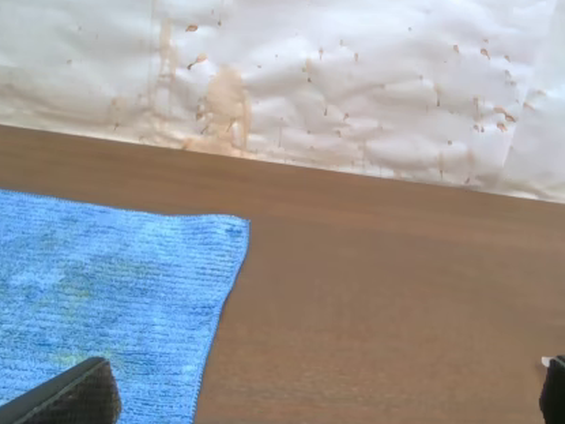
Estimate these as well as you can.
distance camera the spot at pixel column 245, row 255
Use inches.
16.9 in
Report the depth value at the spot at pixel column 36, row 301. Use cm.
34.6 cm
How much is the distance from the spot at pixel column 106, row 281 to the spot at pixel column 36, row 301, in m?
0.051 m
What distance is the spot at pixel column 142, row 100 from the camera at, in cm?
61.6 cm
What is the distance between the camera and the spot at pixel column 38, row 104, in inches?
24.8 in
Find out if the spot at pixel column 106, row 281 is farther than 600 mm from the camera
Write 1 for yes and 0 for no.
0
